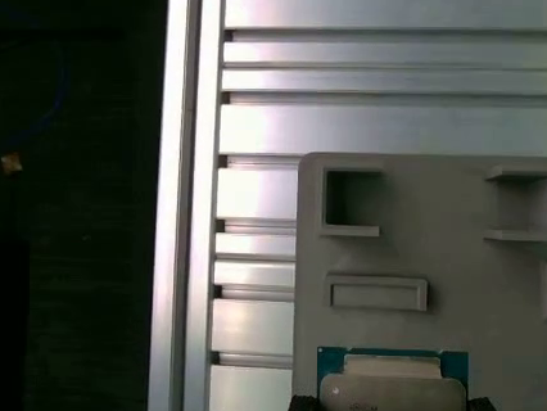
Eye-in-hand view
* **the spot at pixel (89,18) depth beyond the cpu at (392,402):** 1069 mm.
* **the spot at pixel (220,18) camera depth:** 315 mm.
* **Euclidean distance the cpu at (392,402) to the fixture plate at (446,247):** 174 mm.
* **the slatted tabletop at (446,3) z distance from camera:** 292 mm.
